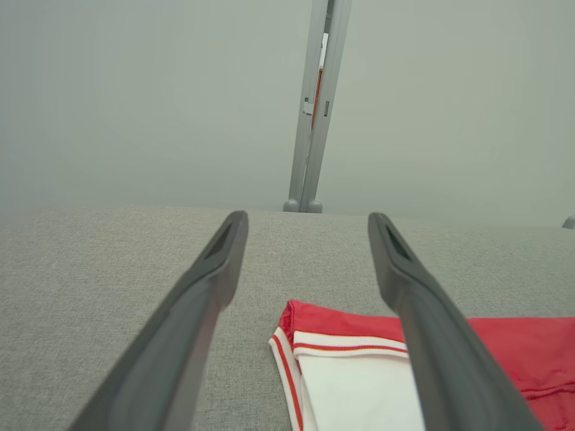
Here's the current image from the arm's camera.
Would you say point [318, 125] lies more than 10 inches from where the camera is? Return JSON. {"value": true}
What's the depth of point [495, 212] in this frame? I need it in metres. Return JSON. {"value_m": 0.902}
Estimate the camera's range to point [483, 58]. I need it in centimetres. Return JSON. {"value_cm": 67.5}
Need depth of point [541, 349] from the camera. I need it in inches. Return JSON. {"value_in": 9.1}
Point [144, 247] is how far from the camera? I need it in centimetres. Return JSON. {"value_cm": 33.5}
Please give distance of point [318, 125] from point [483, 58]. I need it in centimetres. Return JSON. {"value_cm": 43.9}
